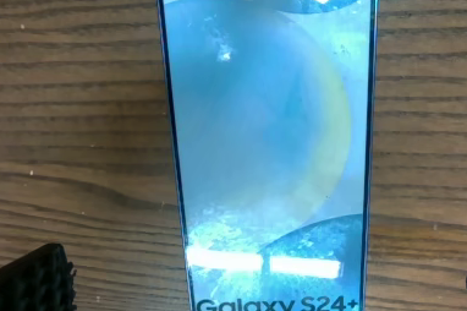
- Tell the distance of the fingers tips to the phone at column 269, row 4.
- Looks like 8.6 cm.
